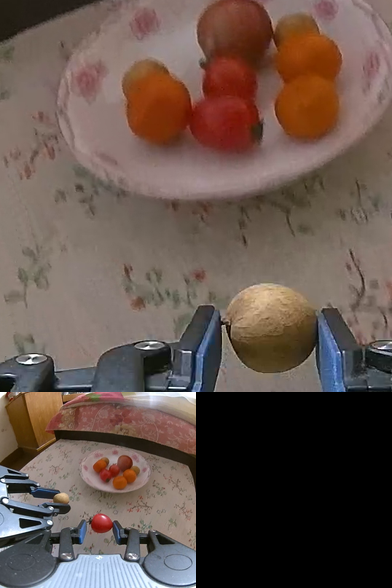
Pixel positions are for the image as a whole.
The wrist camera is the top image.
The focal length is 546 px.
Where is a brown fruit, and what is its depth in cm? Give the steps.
Position in the image: (273, 326)
Edge pixels: (270, 283), (270, 373)
Span in pixels = 373 − 283 = 90 px
Physical span ≈ 2.6 cm
Distance = focal length × physical span ÷ span in pixels = 546 × 2.6 ÷ 90 = 15.8 cm
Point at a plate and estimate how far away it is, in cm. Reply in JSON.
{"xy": [99, 156], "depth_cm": 25.3}
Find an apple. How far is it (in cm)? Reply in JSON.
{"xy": [236, 26], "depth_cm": 28.8}
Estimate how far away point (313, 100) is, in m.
0.258
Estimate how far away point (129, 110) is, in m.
0.267
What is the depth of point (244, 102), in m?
0.261
